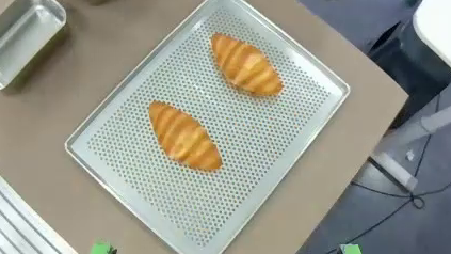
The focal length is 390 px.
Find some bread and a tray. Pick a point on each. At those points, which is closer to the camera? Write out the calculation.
Bread: pixel (184, 135), depth: about 58.4 cm
Tray: pixel (291, 125), depth: about 65.1 cm
Comparison: 58.4 < 65.1
Closer to the camera: bread
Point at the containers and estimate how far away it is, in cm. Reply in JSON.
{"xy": [16, 36], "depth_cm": 63.9}
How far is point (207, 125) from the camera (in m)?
0.639
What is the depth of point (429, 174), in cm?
158.6
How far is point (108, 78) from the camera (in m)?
0.642
